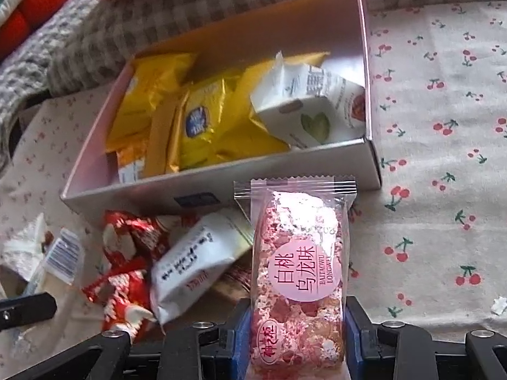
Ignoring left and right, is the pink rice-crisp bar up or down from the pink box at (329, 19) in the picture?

down

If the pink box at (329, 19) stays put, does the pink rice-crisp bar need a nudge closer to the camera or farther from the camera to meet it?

farther

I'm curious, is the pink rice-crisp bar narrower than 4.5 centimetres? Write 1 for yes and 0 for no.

1

